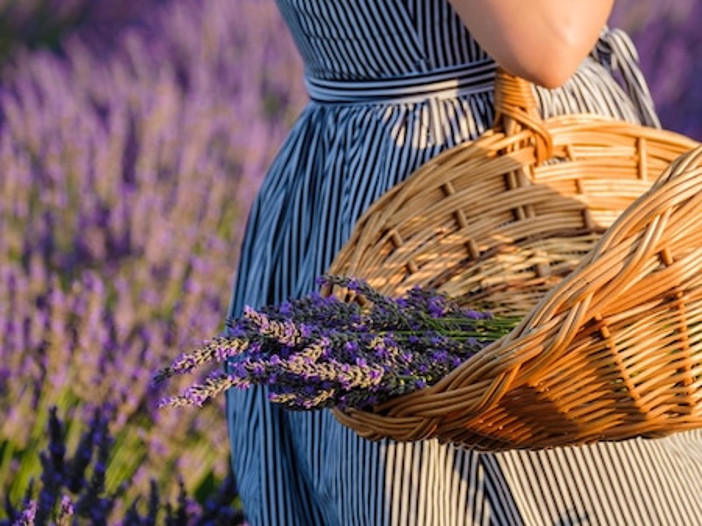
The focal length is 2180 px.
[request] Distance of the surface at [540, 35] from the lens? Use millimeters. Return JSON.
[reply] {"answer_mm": 1931}
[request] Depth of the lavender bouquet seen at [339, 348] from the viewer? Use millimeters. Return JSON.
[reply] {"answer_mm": 1720}
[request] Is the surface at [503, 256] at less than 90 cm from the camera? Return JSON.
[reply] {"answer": false}
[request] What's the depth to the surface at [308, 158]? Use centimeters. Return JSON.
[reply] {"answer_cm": 225.7}
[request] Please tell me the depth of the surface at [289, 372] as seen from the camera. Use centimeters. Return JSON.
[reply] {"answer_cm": 168.4}
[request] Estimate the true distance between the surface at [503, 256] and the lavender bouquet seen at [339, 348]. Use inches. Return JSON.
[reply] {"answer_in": 17.0}
